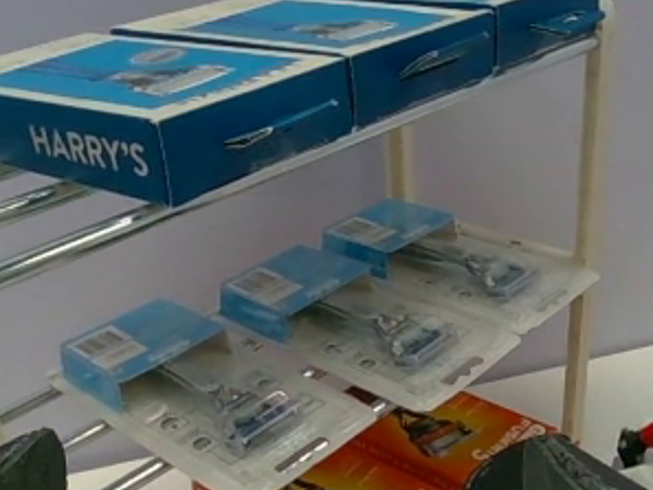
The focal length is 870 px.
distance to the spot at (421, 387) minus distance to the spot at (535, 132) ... -10.2 inches
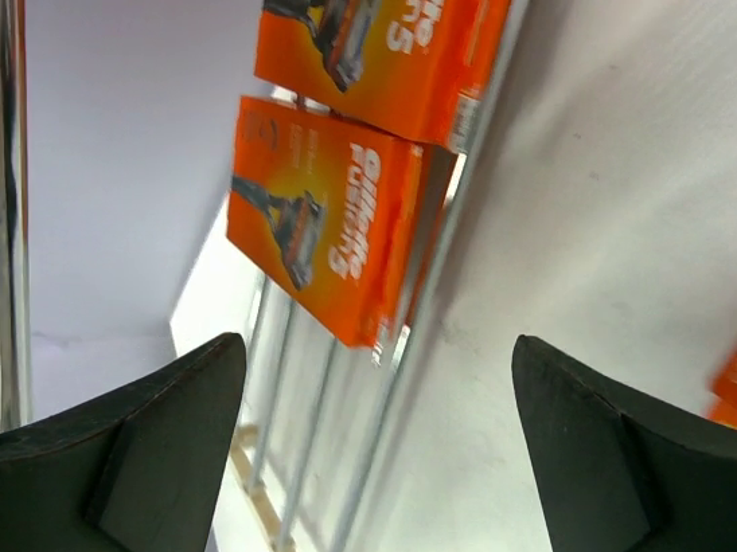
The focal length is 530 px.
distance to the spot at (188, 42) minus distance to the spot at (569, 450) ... 10.9 inches
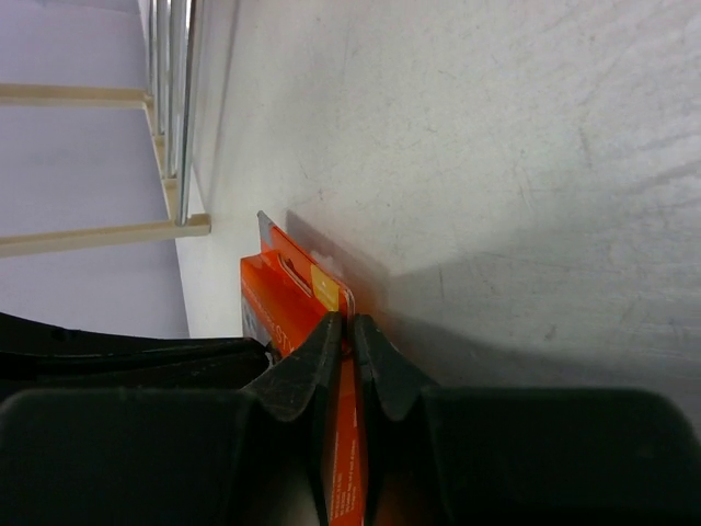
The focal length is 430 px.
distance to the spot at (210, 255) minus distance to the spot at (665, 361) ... 13.6 inches
